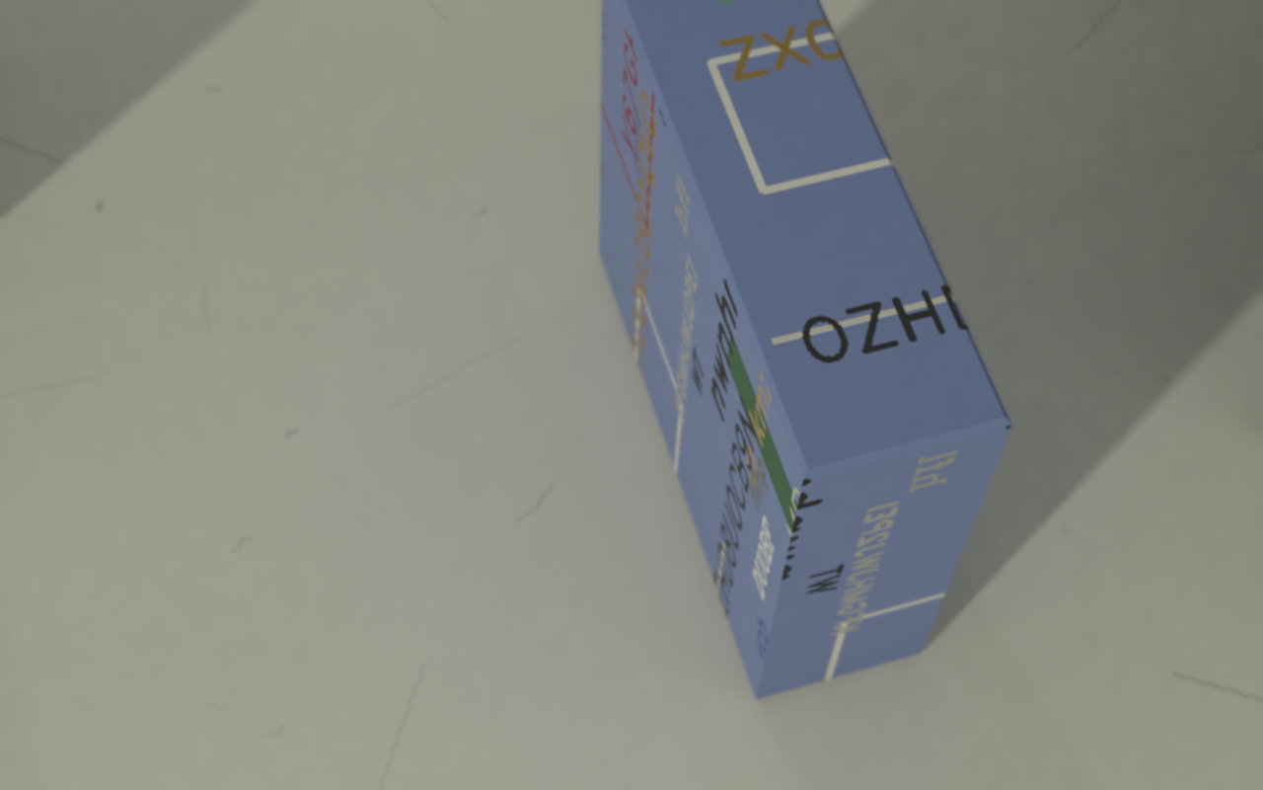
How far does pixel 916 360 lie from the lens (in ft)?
0.756

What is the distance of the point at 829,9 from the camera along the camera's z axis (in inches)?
13.89

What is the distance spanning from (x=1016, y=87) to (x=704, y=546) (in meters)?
0.110

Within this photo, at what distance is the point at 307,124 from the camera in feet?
1.106

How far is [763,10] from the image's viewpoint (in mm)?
257

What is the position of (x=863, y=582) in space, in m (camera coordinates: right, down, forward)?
(0.031, 0.025, 0.257)

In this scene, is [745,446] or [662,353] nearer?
[745,446]

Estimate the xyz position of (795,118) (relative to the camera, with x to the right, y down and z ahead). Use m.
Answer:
(0.021, -0.036, 0.248)

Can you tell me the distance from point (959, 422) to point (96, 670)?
0.453ft

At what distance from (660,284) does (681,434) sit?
26 mm

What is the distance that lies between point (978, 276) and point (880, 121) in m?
0.036

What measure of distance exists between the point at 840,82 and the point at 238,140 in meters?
0.128

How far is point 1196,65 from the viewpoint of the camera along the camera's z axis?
0.348 metres

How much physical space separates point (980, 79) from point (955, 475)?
0.430ft

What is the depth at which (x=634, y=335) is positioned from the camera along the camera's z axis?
309 mm

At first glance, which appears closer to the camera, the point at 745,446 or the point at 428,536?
the point at 745,446

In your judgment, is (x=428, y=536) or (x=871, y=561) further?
(x=428, y=536)

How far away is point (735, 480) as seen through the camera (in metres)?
0.260

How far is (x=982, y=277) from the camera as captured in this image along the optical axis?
32.4 centimetres

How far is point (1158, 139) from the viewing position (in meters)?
0.340

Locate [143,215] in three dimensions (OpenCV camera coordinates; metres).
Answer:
(-0.083, -0.031, 0.327)
